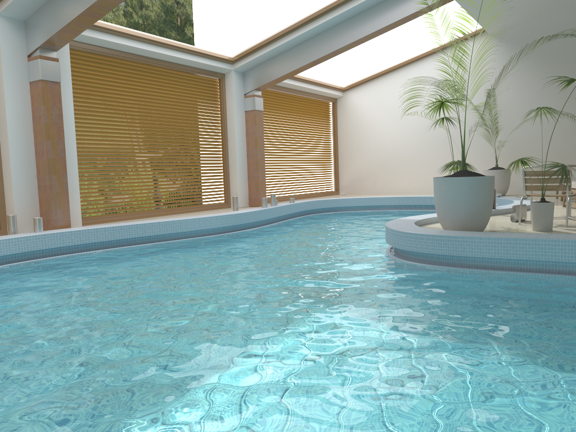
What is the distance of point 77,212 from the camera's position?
25.9 feet

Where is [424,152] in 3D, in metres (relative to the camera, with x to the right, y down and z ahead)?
(3.89, -1.82, 14.22)

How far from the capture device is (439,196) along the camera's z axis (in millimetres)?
5561

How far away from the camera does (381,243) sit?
6891 millimetres

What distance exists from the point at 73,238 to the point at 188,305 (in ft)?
12.0

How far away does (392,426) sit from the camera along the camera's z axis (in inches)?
77.8

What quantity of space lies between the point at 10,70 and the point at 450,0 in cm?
730

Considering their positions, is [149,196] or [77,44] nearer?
[77,44]

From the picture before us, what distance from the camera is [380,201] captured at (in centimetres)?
1232

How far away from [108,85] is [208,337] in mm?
7051

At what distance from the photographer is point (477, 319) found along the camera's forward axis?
10.9 ft

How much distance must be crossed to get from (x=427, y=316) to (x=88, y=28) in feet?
23.6

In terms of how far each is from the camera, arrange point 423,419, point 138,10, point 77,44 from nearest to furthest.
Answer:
point 423,419 < point 77,44 < point 138,10

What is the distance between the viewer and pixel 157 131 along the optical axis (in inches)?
388

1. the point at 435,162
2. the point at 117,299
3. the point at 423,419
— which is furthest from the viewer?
the point at 435,162

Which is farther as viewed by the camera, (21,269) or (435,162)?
(435,162)

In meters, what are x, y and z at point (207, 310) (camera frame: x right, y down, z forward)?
(-0.61, 0.72, 3.77)

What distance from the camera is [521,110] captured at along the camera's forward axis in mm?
12743

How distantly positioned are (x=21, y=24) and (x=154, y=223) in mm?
3381

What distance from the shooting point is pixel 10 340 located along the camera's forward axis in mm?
3230

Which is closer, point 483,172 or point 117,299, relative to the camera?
point 117,299

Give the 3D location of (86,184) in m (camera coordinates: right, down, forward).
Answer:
(-3.44, -0.54, 8.52)

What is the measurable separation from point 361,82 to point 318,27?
5325 mm
